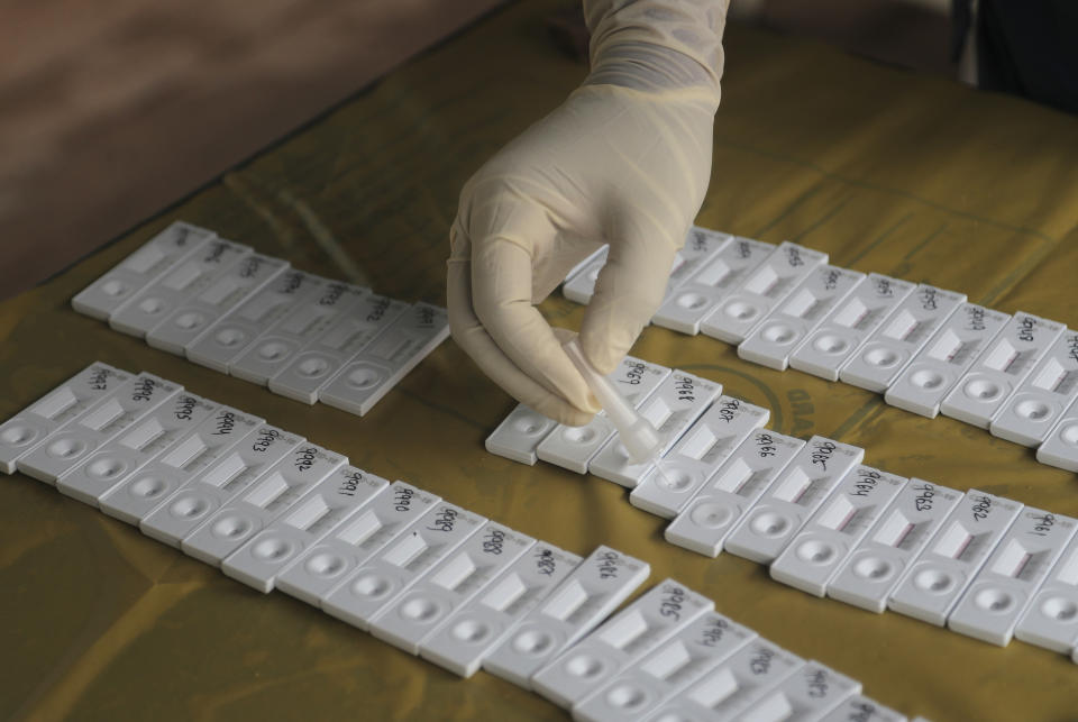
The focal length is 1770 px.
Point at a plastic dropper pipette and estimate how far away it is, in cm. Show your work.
Location: (618, 410)
Edge pixels: (566, 341), (654, 459)
Size in pixels = √((654 − 566)² + (459 − 341)²) = 147 px
Real size ≈ 4.8 cm
Depth = focal length × real size / size in pixels = 1770 × 4.8 / 147 = 57.8 cm
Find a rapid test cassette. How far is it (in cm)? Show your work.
Location: (619, 642)
Edge pixels: (540, 694), (695, 593)
Size in pixels = √((695 − 540)² + (694 − 593)²) = 185 px
Real size ≈ 5.6 cm
Depth = focal length × real size / size in pixels = 1770 × 5.6 / 185 = 53.6 cm
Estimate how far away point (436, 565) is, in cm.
56.1
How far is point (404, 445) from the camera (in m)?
0.619
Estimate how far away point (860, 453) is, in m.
0.586
